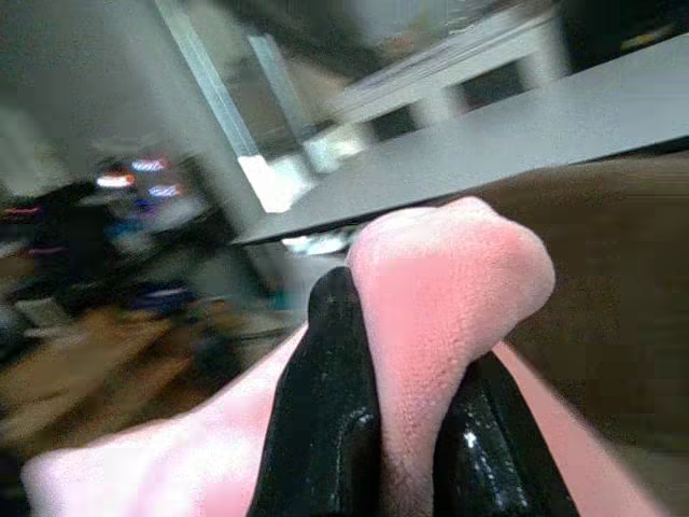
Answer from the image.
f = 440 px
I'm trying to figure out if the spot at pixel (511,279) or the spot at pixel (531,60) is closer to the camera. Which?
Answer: spot at pixel (511,279)
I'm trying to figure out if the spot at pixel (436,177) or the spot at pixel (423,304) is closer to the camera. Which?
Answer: spot at pixel (423,304)
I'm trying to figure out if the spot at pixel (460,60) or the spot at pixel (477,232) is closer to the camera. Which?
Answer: spot at pixel (477,232)
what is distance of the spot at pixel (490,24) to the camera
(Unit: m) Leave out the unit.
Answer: 1.093
